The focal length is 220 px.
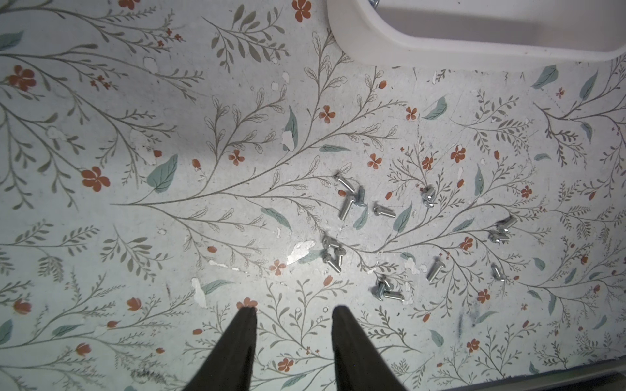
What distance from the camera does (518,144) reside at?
0.229 metres

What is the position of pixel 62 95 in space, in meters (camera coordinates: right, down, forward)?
(-0.170, -0.067, 0.158)

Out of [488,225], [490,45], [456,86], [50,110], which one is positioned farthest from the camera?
[488,225]

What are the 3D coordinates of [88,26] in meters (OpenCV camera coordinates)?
(-0.147, -0.111, 0.154)

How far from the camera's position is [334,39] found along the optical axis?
0.600 feet

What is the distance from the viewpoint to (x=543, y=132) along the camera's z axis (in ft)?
0.761

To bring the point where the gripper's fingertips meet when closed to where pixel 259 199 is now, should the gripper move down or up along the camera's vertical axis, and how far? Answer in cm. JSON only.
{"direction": "up", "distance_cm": 4.6}

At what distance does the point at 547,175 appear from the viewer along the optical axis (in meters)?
0.242

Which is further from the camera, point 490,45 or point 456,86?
point 456,86

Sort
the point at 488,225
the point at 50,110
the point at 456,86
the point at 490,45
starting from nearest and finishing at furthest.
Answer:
the point at 490,45, the point at 50,110, the point at 456,86, the point at 488,225

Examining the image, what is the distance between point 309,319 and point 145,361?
15.3 centimetres

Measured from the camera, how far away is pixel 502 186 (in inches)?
9.25

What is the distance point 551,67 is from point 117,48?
15.30 inches

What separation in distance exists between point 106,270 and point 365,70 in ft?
0.888

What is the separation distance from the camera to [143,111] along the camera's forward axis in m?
0.169

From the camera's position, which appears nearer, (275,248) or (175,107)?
(175,107)

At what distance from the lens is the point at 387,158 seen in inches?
8.19

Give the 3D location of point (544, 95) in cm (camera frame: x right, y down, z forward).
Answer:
(25.1, -9.4, 22.5)

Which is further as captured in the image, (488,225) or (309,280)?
(488,225)

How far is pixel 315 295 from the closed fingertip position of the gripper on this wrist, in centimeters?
13.1

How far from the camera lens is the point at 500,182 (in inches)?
9.22

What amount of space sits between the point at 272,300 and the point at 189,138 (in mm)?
155

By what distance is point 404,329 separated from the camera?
0.803ft

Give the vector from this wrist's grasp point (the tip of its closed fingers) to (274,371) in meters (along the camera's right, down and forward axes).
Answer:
(-0.008, -0.001, -0.029)

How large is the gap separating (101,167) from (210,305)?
13.9cm

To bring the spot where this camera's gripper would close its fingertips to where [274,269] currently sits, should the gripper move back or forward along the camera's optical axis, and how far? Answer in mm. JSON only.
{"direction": "forward", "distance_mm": 112}

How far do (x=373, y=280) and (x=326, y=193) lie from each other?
0.101 meters
